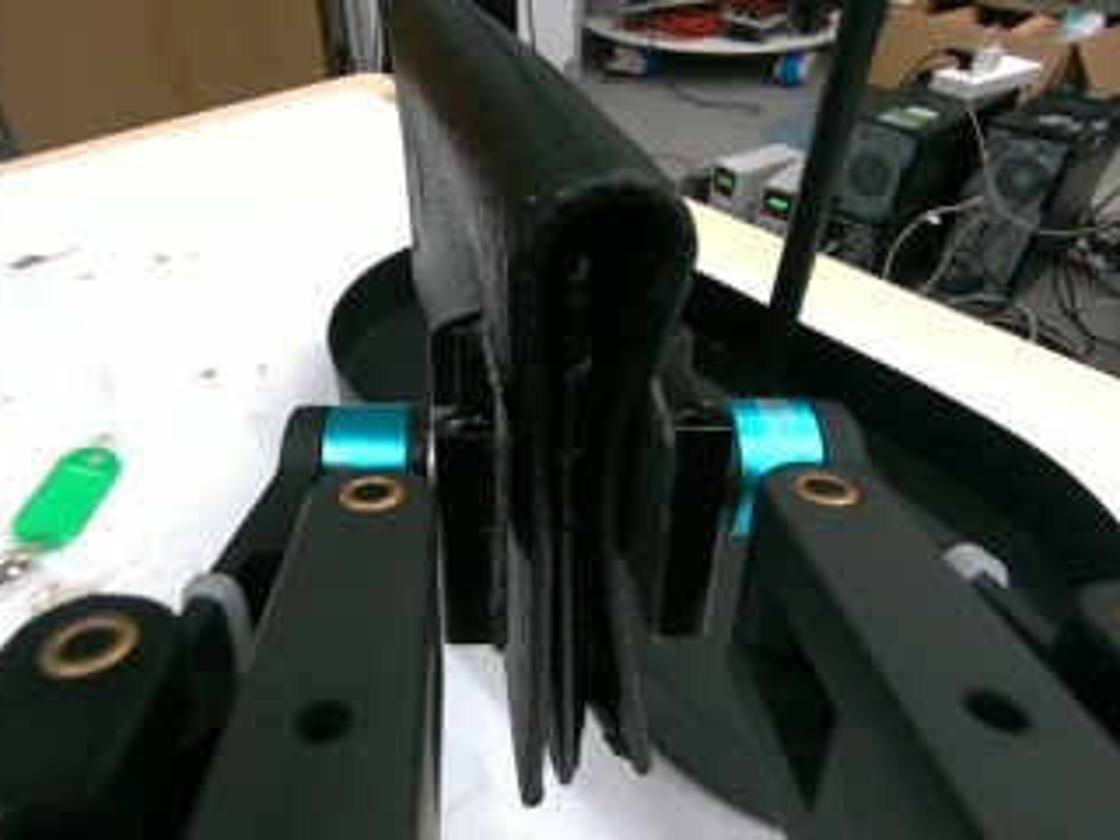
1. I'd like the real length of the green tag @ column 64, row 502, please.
About 4.5 cm
